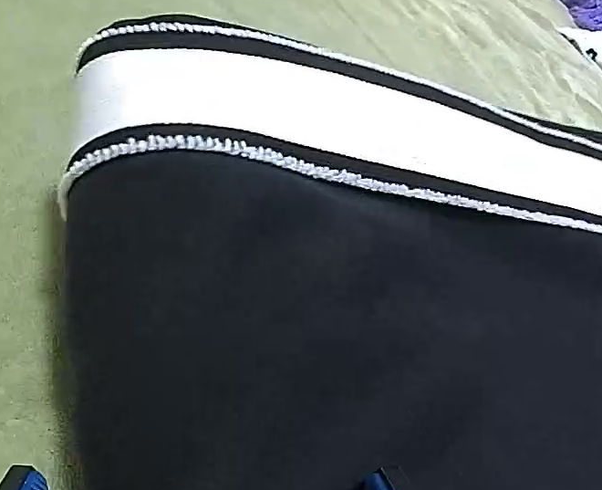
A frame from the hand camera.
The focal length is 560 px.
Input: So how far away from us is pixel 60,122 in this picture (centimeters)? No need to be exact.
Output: 21 cm
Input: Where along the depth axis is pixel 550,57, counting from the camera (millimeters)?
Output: 708 mm
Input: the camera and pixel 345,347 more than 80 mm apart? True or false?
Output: True
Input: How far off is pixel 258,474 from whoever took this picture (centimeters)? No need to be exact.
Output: 12 cm
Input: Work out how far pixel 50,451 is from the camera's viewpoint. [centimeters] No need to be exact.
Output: 13 cm
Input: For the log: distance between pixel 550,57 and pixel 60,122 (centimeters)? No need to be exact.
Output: 70 cm
